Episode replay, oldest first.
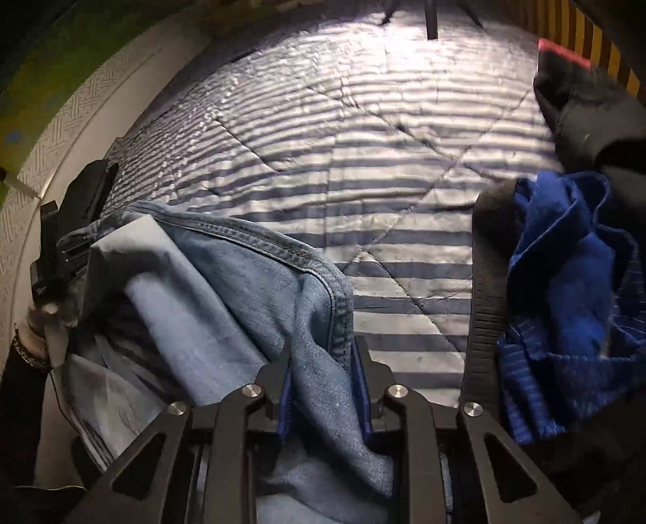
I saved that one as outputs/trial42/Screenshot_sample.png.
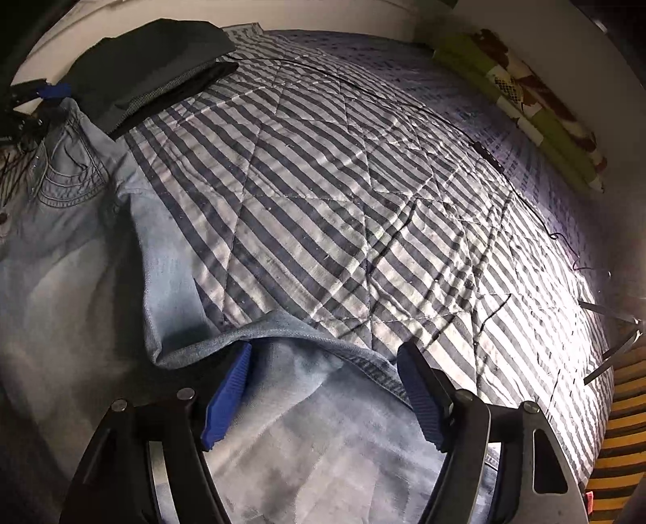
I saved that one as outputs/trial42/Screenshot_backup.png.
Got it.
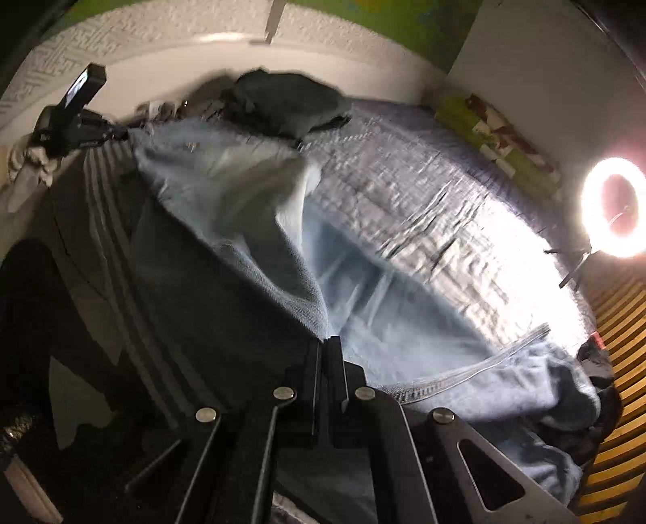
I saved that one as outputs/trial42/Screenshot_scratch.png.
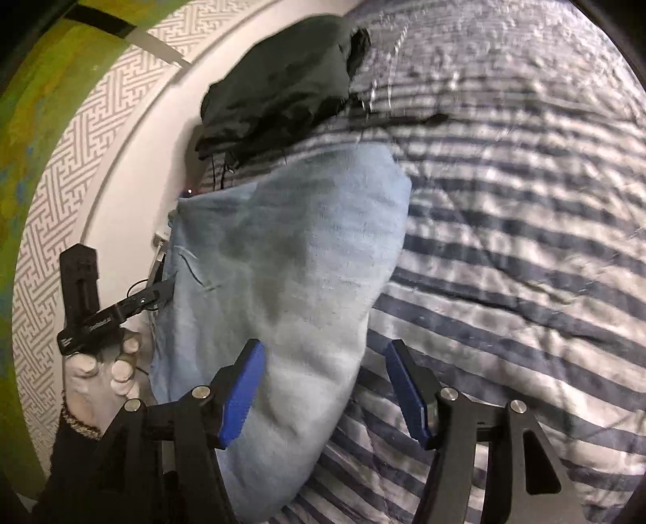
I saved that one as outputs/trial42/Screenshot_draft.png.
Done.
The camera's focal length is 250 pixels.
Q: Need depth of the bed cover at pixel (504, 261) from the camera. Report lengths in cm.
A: ~9.9 cm
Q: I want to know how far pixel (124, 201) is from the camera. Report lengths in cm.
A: ~36.6 cm
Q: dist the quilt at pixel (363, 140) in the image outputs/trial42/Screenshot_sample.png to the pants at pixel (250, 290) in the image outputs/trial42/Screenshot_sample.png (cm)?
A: ~15.3 cm
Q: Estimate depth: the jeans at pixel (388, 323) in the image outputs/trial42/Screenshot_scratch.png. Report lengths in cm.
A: ~24.6 cm
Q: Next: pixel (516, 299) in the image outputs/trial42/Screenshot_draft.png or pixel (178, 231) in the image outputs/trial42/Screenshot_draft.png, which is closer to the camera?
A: pixel (516, 299) in the image outputs/trial42/Screenshot_draft.png
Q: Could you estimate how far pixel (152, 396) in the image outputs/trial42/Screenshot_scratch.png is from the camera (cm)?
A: ~13.8 cm
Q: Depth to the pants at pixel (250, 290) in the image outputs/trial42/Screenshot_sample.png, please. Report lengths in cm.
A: ~14.6 cm
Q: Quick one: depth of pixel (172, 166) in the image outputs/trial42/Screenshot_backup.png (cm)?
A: ~18.4 cm
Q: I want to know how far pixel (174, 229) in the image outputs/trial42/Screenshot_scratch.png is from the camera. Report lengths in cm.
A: ~21.2 cm
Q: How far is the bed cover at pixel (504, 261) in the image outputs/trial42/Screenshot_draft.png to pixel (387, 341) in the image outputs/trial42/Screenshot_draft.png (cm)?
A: ~7.5 cm
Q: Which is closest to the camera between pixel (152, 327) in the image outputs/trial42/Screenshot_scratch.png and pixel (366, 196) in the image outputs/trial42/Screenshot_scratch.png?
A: pixel (152, 327) in the image outputs/trial42/Screenshot_scratch.png
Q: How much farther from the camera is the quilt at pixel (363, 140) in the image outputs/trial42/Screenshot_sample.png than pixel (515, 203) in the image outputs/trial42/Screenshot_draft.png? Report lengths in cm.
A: 8.7 cm
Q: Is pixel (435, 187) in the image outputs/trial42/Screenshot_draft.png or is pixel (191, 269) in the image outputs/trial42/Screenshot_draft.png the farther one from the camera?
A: pixel (191, 269) in the image outputs/trial42/Screenshot_draft.png
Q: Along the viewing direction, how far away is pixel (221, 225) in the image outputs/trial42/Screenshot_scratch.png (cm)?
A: ~21.5 cm
